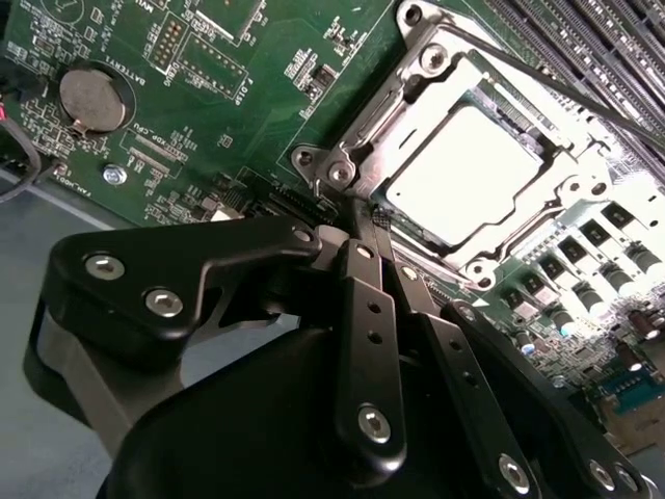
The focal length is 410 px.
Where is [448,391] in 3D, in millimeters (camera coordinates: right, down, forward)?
(22, 27, 78)

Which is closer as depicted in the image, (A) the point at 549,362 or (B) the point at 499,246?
(B) the point at 499,246

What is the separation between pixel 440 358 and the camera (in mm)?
86

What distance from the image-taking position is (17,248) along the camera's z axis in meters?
0.16

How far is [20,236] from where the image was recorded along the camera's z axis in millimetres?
159

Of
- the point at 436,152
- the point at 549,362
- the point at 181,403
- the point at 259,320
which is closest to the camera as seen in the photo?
the point at 181,403

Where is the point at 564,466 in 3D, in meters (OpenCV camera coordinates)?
(0.045, 0.043, 0.079)

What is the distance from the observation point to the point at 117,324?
0.07 meters

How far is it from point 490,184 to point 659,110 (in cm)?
5.7

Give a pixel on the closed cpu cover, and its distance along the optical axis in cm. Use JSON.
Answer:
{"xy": [519, 109], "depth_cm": 13.2}

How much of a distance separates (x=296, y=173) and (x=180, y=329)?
0.299 ft

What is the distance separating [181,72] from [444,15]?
0.08 metres

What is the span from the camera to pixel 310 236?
0.380ft

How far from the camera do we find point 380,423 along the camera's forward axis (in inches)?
2.52

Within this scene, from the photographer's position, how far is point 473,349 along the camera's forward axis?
108mm

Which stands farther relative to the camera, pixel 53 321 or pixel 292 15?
pixel 292 15

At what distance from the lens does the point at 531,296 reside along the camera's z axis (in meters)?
0.18

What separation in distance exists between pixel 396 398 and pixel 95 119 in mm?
128
